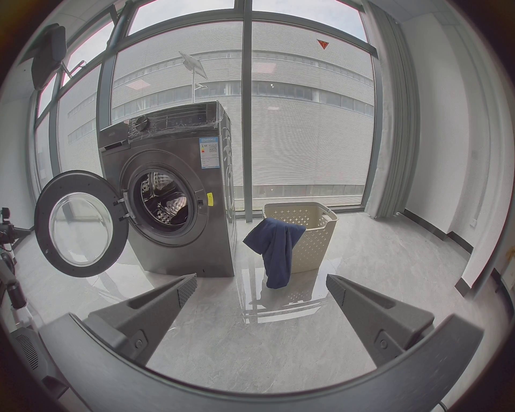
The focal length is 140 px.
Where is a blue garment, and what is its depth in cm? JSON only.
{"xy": [274, 238], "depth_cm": 57.6}
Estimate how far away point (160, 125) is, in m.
0.388
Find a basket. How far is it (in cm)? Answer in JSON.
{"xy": [319, 219], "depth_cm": 83.0}
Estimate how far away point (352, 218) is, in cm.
135.2
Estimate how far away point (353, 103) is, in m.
1.067
